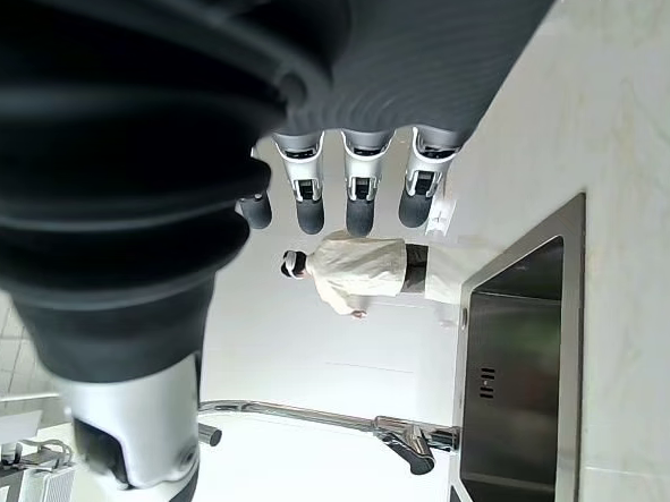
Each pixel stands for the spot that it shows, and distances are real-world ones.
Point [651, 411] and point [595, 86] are 0.201 meters apart.
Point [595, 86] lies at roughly 0.243 meters from the camera.
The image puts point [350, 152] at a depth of 0.146 meters.
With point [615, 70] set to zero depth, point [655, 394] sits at -0.060 meters.
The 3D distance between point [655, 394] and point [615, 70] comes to 0.184 meters.
